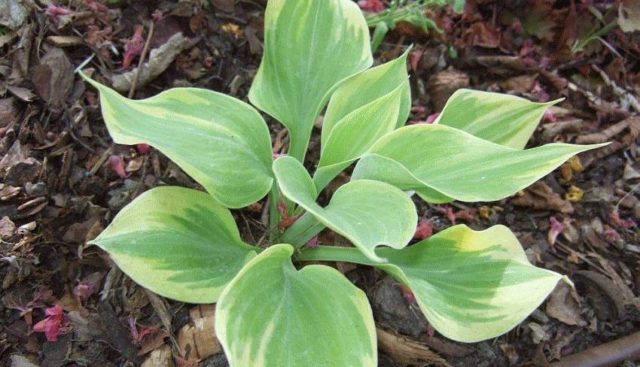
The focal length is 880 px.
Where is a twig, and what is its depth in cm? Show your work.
Pixel: (141, 60)
Opposite edges: (129, 97), (153, 21)
Span in pixels = √((153 − 129)² + (97 − 21)²) = 80 px
Real span ≈ 5.5 cm
Depth = focal length × real span / span in pixels = 880 × 5.5 / 80 = 60.5 cm
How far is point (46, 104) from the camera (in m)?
0.588
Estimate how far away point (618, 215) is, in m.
0.640
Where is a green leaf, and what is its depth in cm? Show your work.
Pixel: (458, 164)
Opposite edges: (358, 162), (604, 144)
Span in pixels = √((604 − 358)² + (162 − 144)²) = 247 px
Real span ≈ 13.6 cm
Depth = focal length × real span / span in pixels = 880 × 13.6 / 247 = 48.5 cm
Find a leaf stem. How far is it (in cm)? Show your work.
Pixel: (334, 255)
Opposite edges: (298, 253), (379, 264)
Span in pixels = √((379 − 298)² + (264 − 253)²) = 82 px
Real span ≈ 5.0 cm
Depth = focal length × real span / span in pixels = 880 × 5.0 / 82 = 53.7 cm
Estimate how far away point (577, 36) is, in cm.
71.1
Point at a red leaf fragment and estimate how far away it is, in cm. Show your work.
Pixel: (133, 47)
Opposite edges: (124, 68), (141, 25)
Span in pixels = √((141 − 124)² + (68 − 25)²) = 46 px
Real span ≈ 3.2 cm
Depth = focal length × real span / span in pixels = 880 × 3.2 / 46 = 61.2 cm
